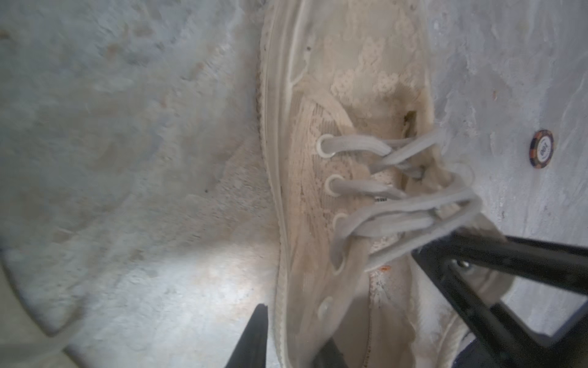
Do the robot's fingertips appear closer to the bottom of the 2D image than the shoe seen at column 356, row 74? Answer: Yes
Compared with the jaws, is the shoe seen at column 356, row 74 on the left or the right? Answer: Right
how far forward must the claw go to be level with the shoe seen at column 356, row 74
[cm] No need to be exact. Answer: Approx. 6 cm
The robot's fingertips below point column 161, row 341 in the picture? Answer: No
